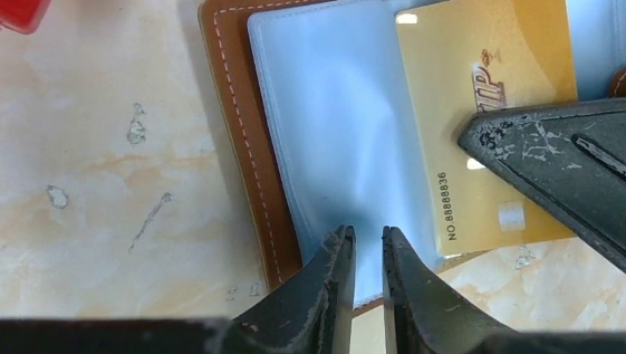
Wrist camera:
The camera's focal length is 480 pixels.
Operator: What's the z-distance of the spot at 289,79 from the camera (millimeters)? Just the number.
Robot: 143
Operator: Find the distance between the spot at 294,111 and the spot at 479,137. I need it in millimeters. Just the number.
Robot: 60
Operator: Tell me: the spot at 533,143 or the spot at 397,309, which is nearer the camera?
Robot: spot at 397,309
